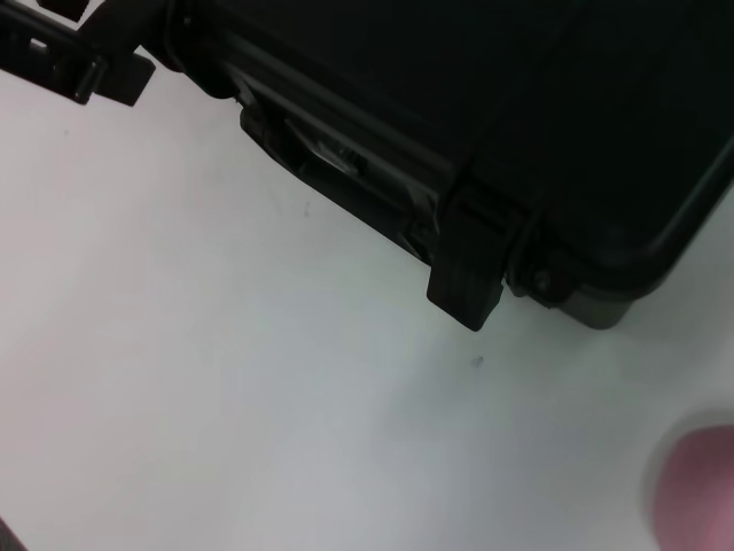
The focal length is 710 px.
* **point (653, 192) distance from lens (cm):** 21.3
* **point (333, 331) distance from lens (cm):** 35.3
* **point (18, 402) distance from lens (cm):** 40.3
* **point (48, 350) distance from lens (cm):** 40.5
